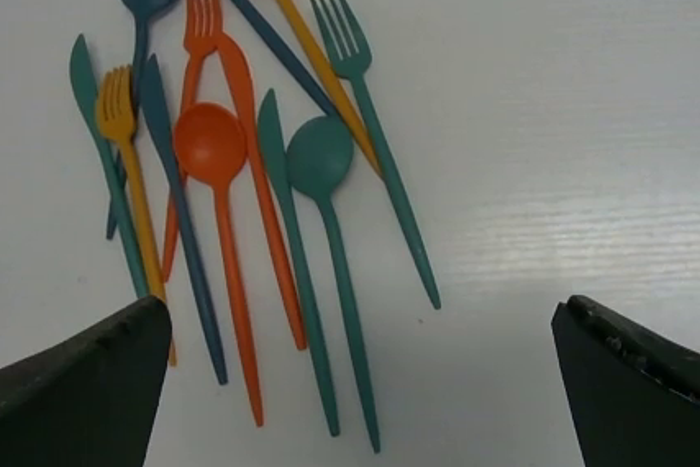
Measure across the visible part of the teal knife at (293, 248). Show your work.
Actual size ~ 18.1 cm
Opposite edges: (263, 100), (331, 434)
Size in the image = sqrt((331 - 263)**2 + (434 - 100)**2) = 341 px
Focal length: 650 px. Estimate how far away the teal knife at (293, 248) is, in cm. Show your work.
Distance = focal length * actual size / size in the image = 650 * 18.1 / 341 = 34.5 cm
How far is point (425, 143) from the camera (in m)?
0.333
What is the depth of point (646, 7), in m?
0.316
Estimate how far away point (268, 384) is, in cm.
33.8
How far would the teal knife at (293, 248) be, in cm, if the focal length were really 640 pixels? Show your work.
Distance = focal length * actual size / size in the image = 640 * 18.1 / 341 = 34.0 cm
